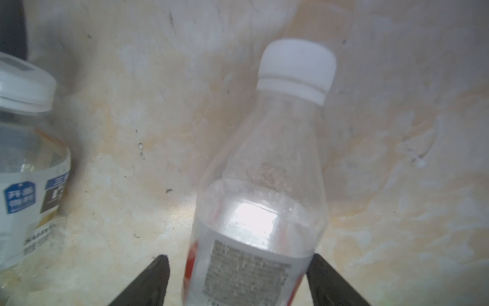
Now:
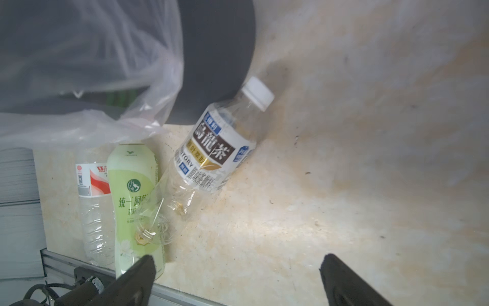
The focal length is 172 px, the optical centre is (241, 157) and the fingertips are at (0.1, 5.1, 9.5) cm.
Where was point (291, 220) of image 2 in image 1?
[167, 251]
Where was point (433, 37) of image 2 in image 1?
out of view
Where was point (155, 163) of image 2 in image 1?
out of view
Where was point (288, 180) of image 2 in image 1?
[148, 204]
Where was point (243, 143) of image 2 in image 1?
[8, 180]
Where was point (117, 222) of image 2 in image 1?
out of view
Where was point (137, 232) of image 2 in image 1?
out of view
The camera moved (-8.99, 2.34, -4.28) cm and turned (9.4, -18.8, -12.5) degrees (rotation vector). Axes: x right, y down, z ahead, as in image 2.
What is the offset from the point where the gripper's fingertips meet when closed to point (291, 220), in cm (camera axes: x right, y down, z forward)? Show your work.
Same point in image 1: (167, 251)
Lens distortion: small
Corrected for the turn = (167, 251) rotated by (-9.4, 18.8, 12.5) degrees = (202, 266)
Disparity in x = 202 - 291 = -89 px
Pixels from centre = 202 - 241 = -39 px
Depth = (focal length * move right - pixels from centre * move ahead) / disparity = (172 * (-8.99) - (-39) * (-4.28)) / (-89) = (-1546.28 - 166.92) / (-89) = -1713.2 / (-89) = 19.2 cm
Right of the camera ≈ 5.7 cm
Down from the camera ≈ 6.5 cm
From the fingertips = (right, down, depth) - fingertips = (5.7, 6.5, 19.2) - (0.1, 5.1, 9.5) = (5.6, 1.4, 9.7) cm
Between the fingers? no
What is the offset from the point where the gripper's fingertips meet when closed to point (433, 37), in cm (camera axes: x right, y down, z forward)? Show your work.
Same point in image 1: out of view, so can't triangulate
Depth by eye ≈ 14.1 cm
Right of the camera ≈ 15.9 cm
Down from the camera ≈ -9.2 cm
From the fingertips = (right, down, depth) - fingertips = (15.9, -9.2, 14.1) - (0.1, 5.1, 9.5) = (15.8, -14.3, 4.6) cm
Between the fingers? no
